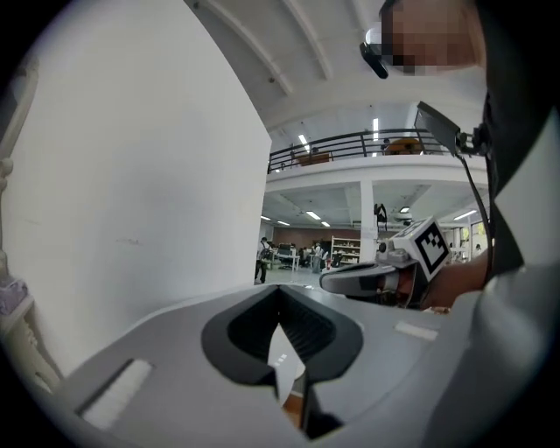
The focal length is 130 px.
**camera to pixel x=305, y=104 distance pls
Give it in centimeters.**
Around 334.1 cm.

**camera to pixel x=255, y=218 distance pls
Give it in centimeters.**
Around 99.2 cm.

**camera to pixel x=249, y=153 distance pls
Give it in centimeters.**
Around 91.3 cm.

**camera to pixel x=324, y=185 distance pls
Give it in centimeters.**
Around 262.4 cm.

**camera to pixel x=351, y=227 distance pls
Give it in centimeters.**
Around 501.5 cm.

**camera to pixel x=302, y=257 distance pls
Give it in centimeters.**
Around 571.4 cm.

